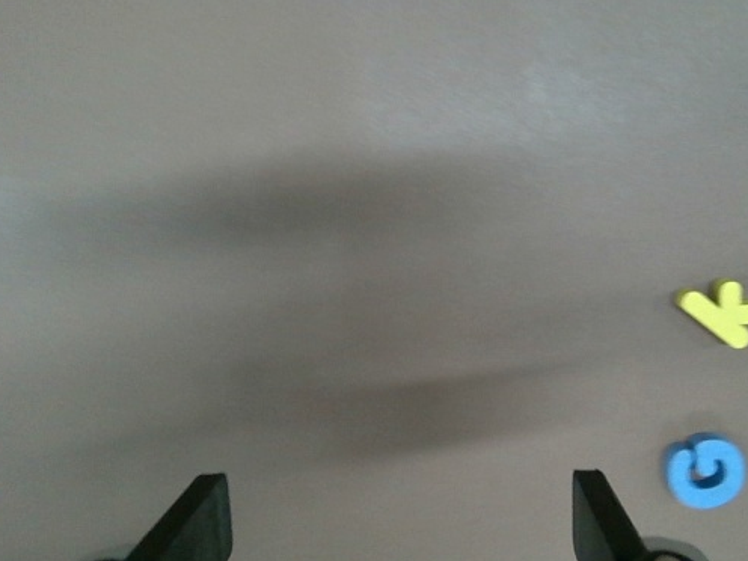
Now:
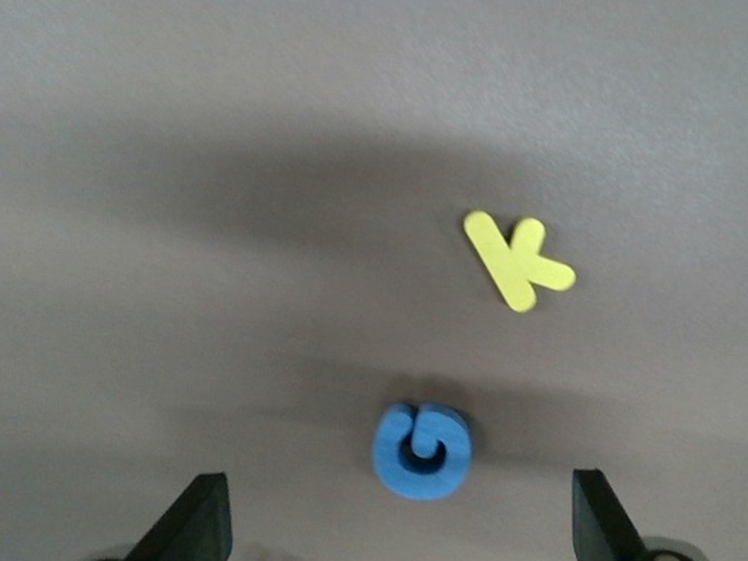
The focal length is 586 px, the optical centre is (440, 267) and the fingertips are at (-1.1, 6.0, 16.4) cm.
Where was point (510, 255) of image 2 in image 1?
[721, 312]
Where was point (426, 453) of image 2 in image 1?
[709, 471]
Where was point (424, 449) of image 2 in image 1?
[707, 469]
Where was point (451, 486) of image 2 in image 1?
[736, 488]
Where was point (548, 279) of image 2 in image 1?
out of view
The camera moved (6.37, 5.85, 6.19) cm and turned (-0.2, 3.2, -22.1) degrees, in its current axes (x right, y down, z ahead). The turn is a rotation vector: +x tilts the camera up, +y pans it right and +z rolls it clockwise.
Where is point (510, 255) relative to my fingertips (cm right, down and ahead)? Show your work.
Same point in image 1: (721, 312)
Lens distortion: small
Corrected for the turn = (721, 312) rotated by (0.2, -3.2, 22.1) degrees = (646, 403)
Parallax in y = 403 - 255 = 148 px
Pixels from centre = 403 - 267 = 136 px
Depth = (focal length * move down - pixels from centre * move ahead) / parallax = (586 * 5.85 - 136 * 6.19) / 148 = (3428.1 - 841.84) / 148 = 2586.26 / 148 = 17.5 cm
Right of the camera = (x - centre x) * depth / focal length = (510 - 440) * 17.5 / 586 = 2.1 cm
Down from the camera = (y - centre y) * depth / focal length = (255 - 267) * 17.5 / 586 = -0.4 cm
Offset = (right, down, depth) - fingertips = (2.1, -0.4, 17.5) - (-1.1, 6.0, 16.4) = (3.2, -6.4, 1.1) cm
Is that point where the fingertips would close? no
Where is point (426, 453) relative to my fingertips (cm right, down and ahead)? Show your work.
Same point in image 1: (709, 471)
Lens distortion: small
Corrected for the turn = (709, 471) rotated by (0.2, -3.2, 22.1) degrees = (578, 543)
Parallax in x = 578 - 426 = 152 px
Pixels from centre = 578 - 440 = 138 px
Depth = (focal length * move right - pixels from centre * move ahead) / parallax = (586 * 6.37 - 138 * 6.19) / 152 = (3732.82 - 854.22) / 152 = 2878.6 / 152 = 18.9 cm
Right of the camera = (x - centre x) * depth / focal length = (426 - 440) * 18.9 / 586 = -0.5 cm
Down from the camera = (y - centre y) * depth / focal length = (453 - 267) * 18.9 / 586 = 6.0 cm
Offset = (right, down, depth) - fingertips = (-0.5, 6.0, 18.9) - (-1.1, 6.0, 16.4) = (0.6, 0.0, 2.5) cm
Is that point where the fingertips would close? no
